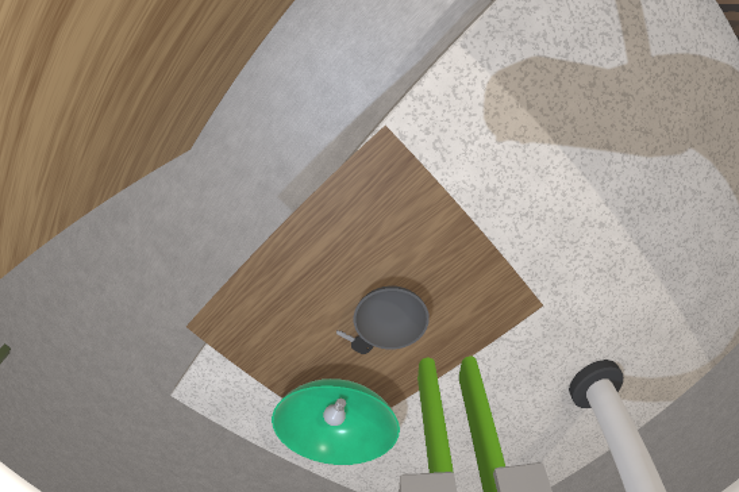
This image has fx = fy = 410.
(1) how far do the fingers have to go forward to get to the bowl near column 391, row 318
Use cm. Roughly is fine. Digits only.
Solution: 28
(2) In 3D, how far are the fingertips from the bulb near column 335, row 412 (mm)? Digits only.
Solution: 429
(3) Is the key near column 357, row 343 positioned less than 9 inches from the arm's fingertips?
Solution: No.
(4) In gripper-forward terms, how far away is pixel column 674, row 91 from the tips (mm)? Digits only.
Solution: 285
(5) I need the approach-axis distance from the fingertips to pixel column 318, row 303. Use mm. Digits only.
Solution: 284
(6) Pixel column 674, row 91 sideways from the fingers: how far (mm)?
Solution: 320 right
